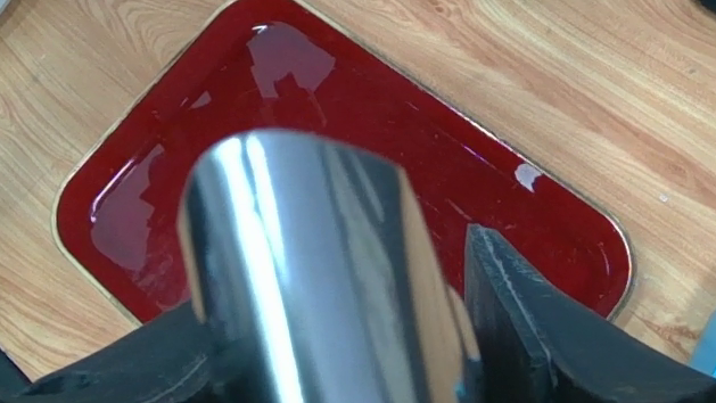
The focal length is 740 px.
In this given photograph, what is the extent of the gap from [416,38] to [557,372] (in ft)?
1.022

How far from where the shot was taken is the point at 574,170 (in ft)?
1.104

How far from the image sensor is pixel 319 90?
1.207 ft

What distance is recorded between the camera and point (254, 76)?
1.235 feet

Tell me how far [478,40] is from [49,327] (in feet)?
0.831

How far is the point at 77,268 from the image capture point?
1.185 ft

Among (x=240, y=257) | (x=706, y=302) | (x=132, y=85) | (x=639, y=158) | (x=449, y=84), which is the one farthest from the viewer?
(x=132, y=85)

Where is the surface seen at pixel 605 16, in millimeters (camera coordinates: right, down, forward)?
(122, -91, 354)

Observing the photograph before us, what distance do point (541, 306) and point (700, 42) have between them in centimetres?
29.4

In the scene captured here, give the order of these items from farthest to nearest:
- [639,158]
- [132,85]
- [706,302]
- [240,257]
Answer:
1. [132,85]
2. [639,158]
3. [706,302]
4. [240,257]

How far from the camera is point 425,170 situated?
13.64 inches

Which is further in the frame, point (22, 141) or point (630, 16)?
point (22, 141)

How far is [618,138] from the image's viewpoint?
33.6 centimetres

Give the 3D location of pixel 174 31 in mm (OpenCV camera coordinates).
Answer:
(-99, -92, 396)

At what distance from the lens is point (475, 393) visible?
103 mm

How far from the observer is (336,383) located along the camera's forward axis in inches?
3.56

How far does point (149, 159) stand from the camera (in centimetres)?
37.5

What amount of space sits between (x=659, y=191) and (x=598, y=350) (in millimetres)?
268

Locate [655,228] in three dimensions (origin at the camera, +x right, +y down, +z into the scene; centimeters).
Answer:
(13.3, 1.2, 32.3)

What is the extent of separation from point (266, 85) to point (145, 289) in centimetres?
11.6

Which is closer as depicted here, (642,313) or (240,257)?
(240,257)

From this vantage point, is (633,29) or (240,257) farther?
(633,29)
